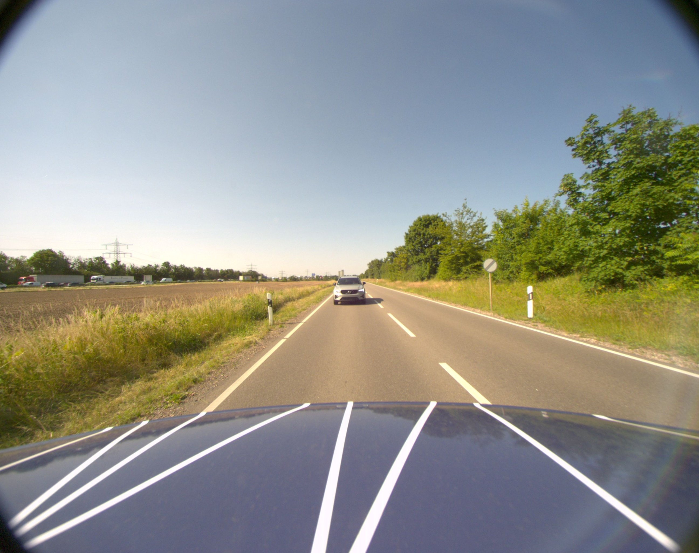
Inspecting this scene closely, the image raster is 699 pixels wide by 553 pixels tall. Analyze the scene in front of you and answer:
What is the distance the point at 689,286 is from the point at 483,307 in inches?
229

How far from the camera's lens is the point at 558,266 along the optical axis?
12.2 meters

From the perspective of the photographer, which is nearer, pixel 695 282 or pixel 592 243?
pixel 695 282

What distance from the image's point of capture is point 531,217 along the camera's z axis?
1436 cm

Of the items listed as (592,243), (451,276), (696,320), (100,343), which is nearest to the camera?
(100,343)

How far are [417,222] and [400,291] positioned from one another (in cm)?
1081

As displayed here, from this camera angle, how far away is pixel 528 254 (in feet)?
44.6

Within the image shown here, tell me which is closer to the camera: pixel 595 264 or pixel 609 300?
pixel 609 300

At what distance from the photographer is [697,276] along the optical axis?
7637mm

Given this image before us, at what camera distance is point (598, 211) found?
9.04m

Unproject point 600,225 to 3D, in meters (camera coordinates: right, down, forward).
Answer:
(9.40, -2.02, 9.25)

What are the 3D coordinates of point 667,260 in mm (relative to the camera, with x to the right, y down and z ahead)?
(9099, -529, 7047)

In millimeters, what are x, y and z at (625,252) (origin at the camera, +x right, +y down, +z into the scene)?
(9128, -899, 8163)

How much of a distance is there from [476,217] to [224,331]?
22.7m

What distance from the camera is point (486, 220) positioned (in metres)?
21.5

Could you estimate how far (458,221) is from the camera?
77.5ft

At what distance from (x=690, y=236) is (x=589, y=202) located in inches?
103

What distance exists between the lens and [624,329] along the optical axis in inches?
244

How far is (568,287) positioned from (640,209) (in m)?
3.96

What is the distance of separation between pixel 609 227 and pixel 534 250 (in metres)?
4.70

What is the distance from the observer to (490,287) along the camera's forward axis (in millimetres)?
15645

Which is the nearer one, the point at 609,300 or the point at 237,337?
the point at 237,337

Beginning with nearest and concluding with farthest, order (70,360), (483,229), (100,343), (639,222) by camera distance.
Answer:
(70,360)
(100,343)
(639,222)
(483,229)
